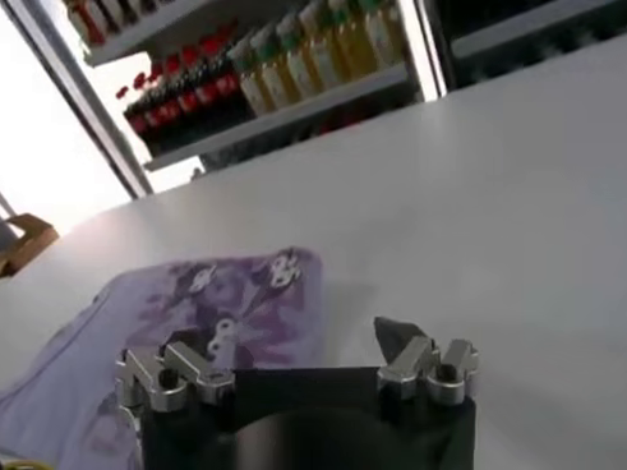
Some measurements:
Comparing how far the spot at <534, 333> and the spot at <13, 104> are from the camera, the nearer is the spot at <534, 333>.
Between the spot at <468, 60> and the spot at <279, 248>, the one that lies farther from the camera is the spot at <468, 60>.
Measured point to point, the spot at <275, 319> and the spot at <30, 37> are 50.3 inches apart.
The picture puts the spot at <275, 319> at a depth of 12.0 inches.
The camera sees the spot at <373, 72> at a depth of 41.8 inches.
A string stretched from the spot at <468, 60> to the spot at <534, 333> would measure 43.1 inches.
By my estimate, the spot at <30, 37> is 44.3 inches from the camera.
A string stretched from the spot at <13, 104> to the spot at <373, 72> would measure 84.1 inches.
